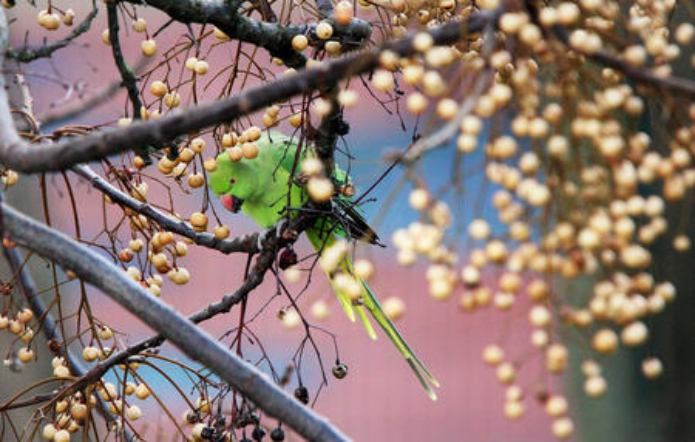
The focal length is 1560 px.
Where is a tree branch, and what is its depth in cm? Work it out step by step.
Location: (169, 220)
Endpoints: (73, 170), (255, 252)
Span in pixels = sqrt((255 - 73)^2 + (252 - 170)^2) = 200 px
Physical span ≈ 16.1 cm
Depth = focal length * physical span / span in pixels = 1560 * 16.1 / 200 = 125.6 cm
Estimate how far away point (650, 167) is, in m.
0.87
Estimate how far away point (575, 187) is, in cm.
88.5
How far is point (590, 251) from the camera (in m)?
0.87
